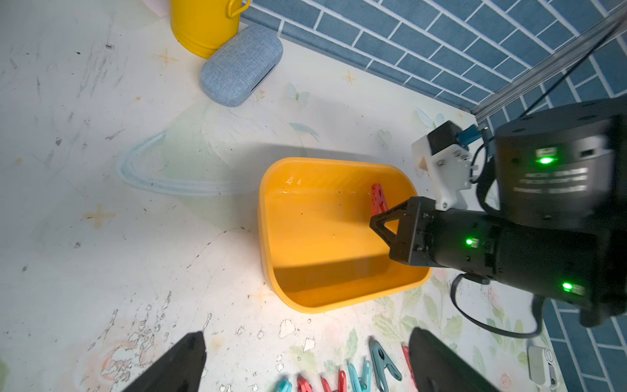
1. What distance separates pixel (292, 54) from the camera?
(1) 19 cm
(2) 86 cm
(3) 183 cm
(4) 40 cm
(4) 40 cm
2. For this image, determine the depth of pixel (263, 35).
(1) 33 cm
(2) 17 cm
(1) 33 cm
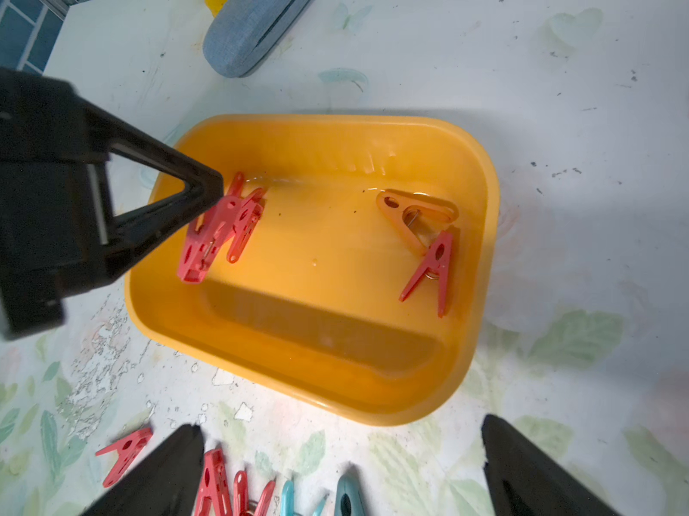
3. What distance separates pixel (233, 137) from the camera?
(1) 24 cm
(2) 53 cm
(1) 24 cm
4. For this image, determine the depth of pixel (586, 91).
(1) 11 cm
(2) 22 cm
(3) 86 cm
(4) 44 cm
(2) 22 cm
